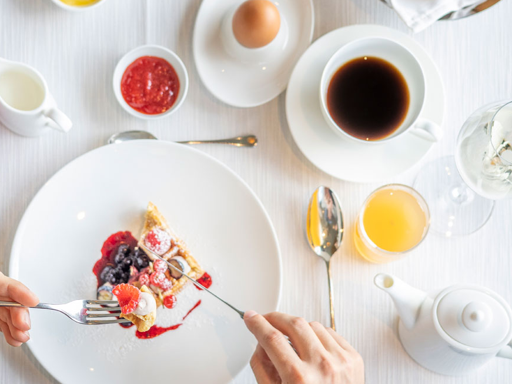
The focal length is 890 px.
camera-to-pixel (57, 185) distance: 84 cm
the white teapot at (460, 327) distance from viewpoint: 80 cm
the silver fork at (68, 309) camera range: 80 cm
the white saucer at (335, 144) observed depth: 87 cm
